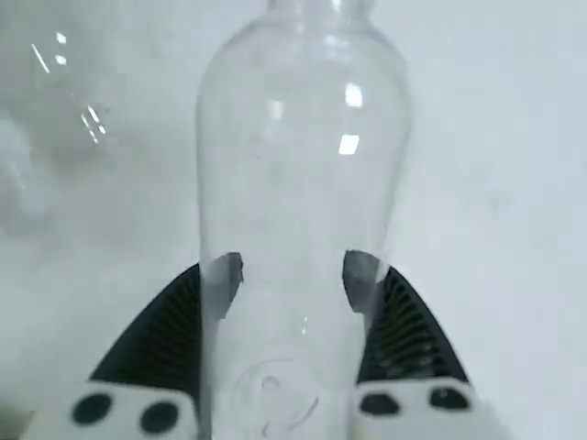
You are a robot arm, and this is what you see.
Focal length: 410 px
Is the surface at (437, 337) less than 180 millimetres from the camera? (Y/N)
Y

Which sits closer to the camera, the surface at (464, 423) or the surface at (539, 91), in this frame?
surface at (464, 423)

How far back from the lens is the surface at (206, 109)? Report lengths in mm.
206

Tell me how far into the scene the surface at (568, 424) sits, measured from the camera. Report lengths in mm.
272

Quick one: depth of the surface at (473, 60)? Report lengths in mm.
237

How far is the surface at (254, 85) from where the picture was taken? Report lengths in mm.
207

